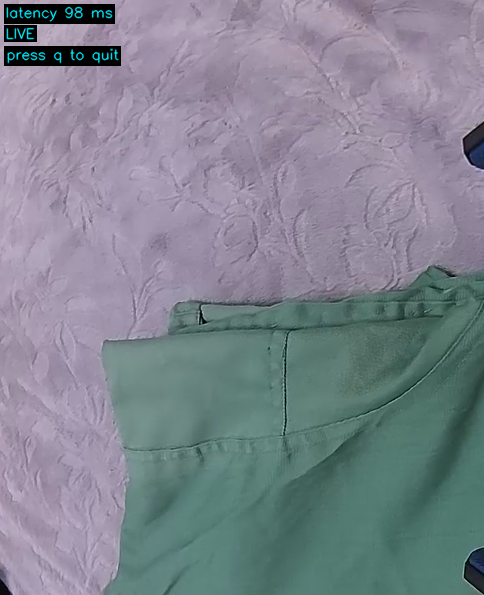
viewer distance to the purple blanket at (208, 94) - 29.5 cm.
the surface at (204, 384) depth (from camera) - 24.0 cm.
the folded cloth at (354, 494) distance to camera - 21.3 cm.
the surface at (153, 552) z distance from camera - 27.1 cm.
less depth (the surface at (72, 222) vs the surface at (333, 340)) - The surface at (333, 340).
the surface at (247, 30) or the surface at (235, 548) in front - The surface at (235, 548).
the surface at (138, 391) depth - 25.8 cm.
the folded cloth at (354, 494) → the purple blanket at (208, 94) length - 27.4 cm.
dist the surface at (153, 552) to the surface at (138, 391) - 11.8 cm.
